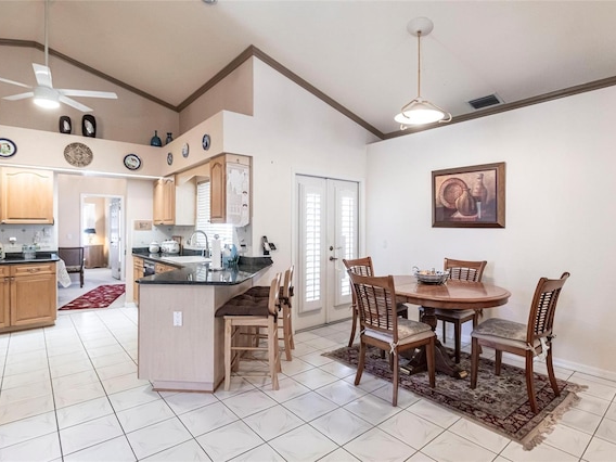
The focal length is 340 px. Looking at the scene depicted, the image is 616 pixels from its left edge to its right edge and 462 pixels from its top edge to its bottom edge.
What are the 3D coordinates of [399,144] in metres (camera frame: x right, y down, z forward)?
(1.28, -1.21, 4.78)

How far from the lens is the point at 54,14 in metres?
4.23

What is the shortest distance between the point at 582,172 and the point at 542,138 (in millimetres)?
513

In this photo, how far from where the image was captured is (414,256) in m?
4.60

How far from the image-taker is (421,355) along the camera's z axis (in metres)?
3.25

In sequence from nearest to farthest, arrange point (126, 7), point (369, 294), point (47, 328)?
1. point (369, 294)
2. point (126, 7)
3. point (47, 328)

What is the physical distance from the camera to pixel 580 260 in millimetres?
3223

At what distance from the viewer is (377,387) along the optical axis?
2.92 metres

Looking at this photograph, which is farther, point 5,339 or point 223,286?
point 5,339

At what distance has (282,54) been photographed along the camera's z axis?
4.02 metres

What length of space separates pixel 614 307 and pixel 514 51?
8.25 ft

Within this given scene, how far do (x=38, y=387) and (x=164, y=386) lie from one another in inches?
43.1

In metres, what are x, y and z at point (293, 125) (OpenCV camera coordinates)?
(-0.19, -1.36, 4.41)

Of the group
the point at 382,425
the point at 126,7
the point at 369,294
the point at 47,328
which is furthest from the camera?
the point at 47,328

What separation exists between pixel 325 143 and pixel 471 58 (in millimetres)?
1999

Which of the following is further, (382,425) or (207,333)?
(207,333)

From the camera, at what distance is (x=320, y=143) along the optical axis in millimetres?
4693

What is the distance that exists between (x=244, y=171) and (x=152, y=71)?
2511 millimetres

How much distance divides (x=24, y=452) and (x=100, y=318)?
343cm

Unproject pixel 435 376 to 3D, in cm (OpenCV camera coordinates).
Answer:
(112, 128, 300)

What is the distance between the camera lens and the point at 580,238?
3.22 m

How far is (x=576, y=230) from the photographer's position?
3.24 m
